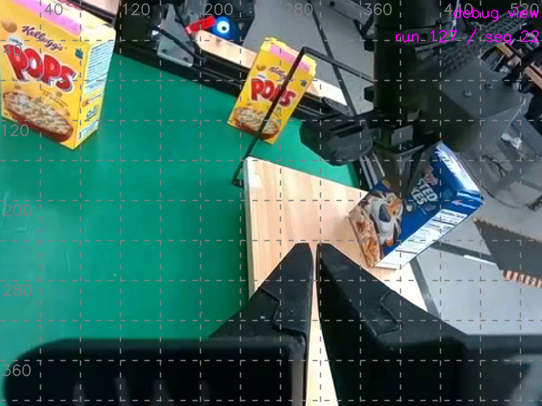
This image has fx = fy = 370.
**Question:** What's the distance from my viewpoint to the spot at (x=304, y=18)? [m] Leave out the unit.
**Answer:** 3.824

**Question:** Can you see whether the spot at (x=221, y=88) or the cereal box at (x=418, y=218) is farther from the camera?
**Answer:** spot at (x=221, y=88)

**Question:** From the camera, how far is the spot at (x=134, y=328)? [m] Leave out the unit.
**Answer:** 0.285

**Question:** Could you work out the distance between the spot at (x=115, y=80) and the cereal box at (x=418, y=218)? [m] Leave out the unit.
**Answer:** 0.404

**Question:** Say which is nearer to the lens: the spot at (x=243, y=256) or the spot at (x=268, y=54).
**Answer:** spot at (x=243, y=256)

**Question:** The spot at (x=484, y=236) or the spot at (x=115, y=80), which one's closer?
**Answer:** spot at (x=115, y=80)

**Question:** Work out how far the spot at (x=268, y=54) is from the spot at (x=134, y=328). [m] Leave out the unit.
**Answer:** 0.350

